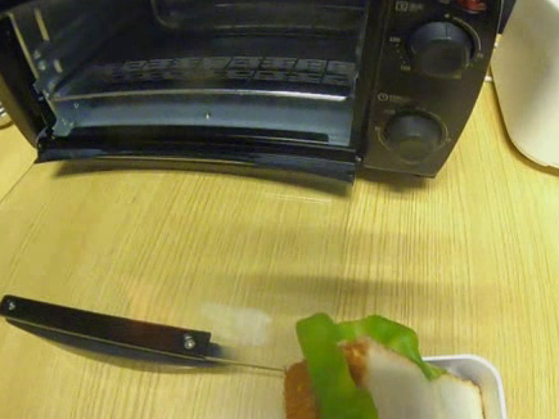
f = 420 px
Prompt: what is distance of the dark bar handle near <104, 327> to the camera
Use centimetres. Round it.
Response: 20 cm

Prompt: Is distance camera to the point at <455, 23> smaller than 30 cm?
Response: Yep

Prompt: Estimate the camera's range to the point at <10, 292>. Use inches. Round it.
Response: 10 in

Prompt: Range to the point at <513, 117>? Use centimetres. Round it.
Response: 32 cm

